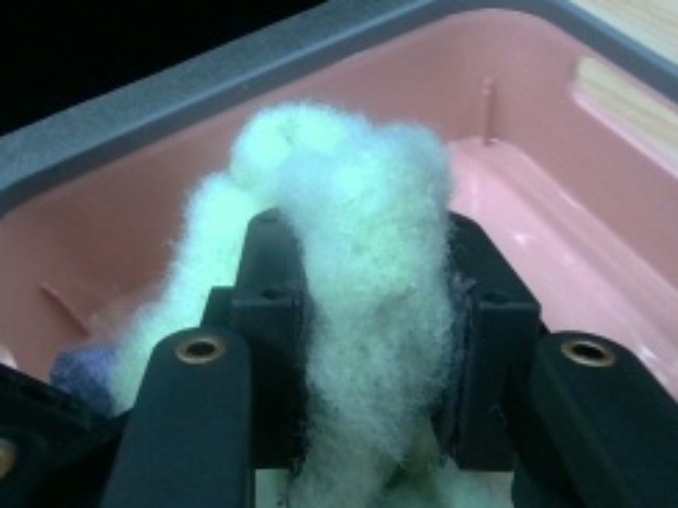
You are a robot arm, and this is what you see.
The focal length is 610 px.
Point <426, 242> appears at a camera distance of 8.9 cm.
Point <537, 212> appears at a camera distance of 29.3 cm.
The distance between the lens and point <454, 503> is 8.5 cm.
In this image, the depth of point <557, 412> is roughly 6.6 cm.
